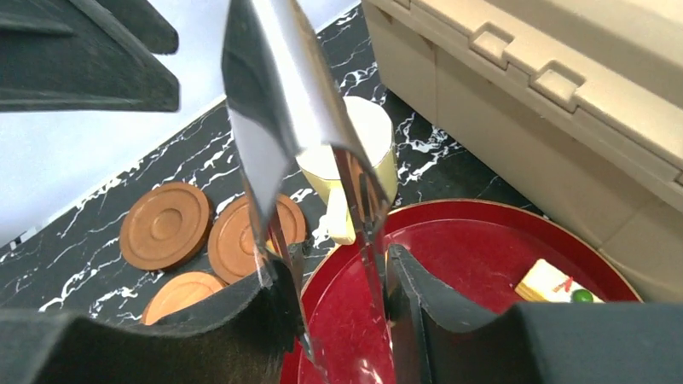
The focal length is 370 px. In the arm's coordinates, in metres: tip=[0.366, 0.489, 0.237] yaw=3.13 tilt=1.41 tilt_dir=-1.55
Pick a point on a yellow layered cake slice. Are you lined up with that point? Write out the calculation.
Yellow layered cake slice: pixel (546, 285)
Spot straight below the gripper: (397, 344)
Offset right in the picture ≈ 0.124 m
Offset up in the picture ≈ 0.033 m
Picture right, in the arm's axes = (cos(yaw), sin(yaw)) = (cos(3.13), sin(3.13)) = (-1.000, 0.012)
Picture up, in the arm's axes = (-sin(yaw), cos(yaw)) = (-0.012, -1.000)
Move = offset right × picture right + offset up × picture up = 0.124 × (-1.000, 0.012) + 0.033 × (-0.012, -1.000) = (-0.124, -0.032) m
Goal = tip + move = (0.366, 0.489) + (-0.124, -0.032) = (0.242, 0.457) m
Length of the move = √((-0.124)² + (-0.032)²) = 0.128 m
Lined up (within 0.02 m)? 0.128 ≥ 0.02, so no
